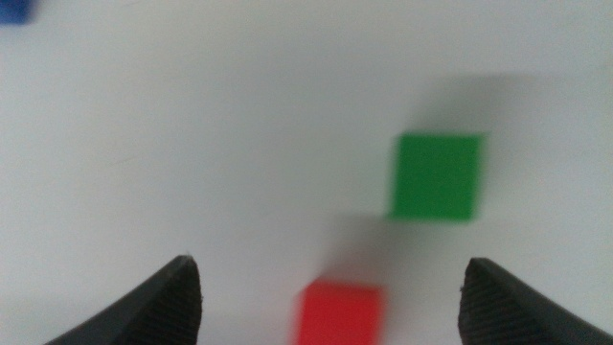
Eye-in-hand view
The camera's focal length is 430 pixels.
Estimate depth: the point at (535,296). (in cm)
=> 9.5 cm
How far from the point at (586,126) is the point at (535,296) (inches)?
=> 9.6 in
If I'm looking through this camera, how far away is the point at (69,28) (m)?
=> 0.359 m
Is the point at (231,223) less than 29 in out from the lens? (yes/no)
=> yes
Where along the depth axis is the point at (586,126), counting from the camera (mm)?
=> 286 mm
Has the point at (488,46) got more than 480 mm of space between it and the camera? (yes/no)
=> no
